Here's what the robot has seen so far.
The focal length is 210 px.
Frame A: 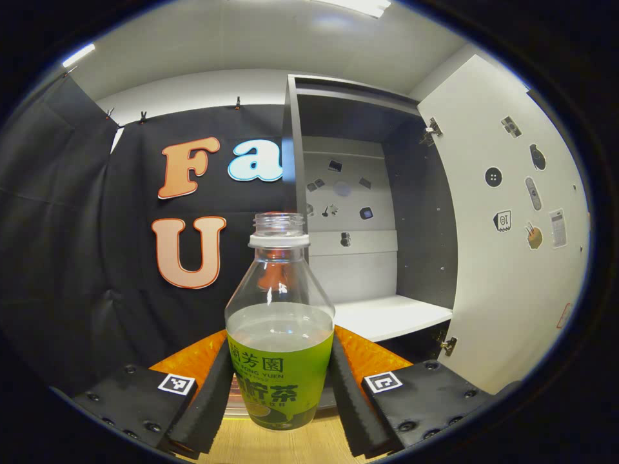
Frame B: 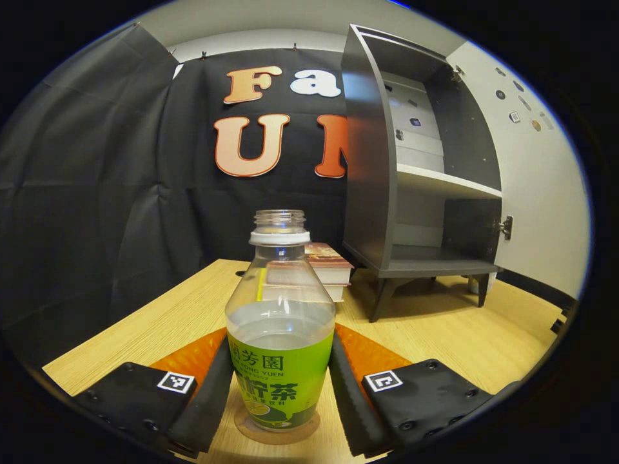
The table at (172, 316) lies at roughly 31.9 centimeters from the camera.
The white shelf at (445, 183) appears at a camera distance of 35.5 centimeters.
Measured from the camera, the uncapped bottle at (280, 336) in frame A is 8.9 centimeters away.
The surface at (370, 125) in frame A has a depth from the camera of 55.4 centimeters.
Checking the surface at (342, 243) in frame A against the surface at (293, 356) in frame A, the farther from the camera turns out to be the surface at (342, 243) in frame A.
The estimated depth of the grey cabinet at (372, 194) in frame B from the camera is 41.3 centimeters.
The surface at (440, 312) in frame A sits 37.6 centimeters from the camera.
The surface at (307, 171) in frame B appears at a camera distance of 75.9 centimeters.
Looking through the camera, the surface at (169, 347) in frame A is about 64.5 centimeters away.
